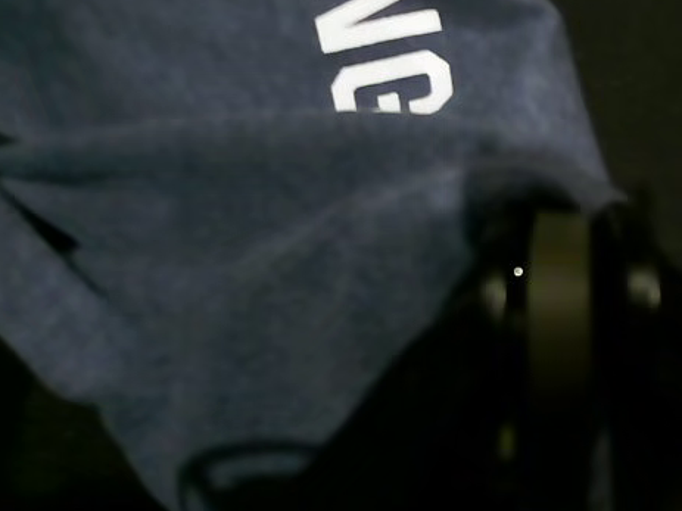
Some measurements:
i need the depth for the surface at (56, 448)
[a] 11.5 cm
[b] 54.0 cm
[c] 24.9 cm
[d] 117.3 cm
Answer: c
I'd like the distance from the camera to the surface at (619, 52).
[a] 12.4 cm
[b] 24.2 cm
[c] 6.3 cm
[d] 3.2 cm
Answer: b
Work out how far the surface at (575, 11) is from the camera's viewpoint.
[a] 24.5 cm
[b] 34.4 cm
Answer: a
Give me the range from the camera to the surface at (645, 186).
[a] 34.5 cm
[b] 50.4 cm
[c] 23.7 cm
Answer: c
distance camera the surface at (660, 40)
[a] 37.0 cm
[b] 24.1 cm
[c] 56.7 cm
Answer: b
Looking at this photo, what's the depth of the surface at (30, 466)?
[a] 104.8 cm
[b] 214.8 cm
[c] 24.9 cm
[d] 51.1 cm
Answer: c
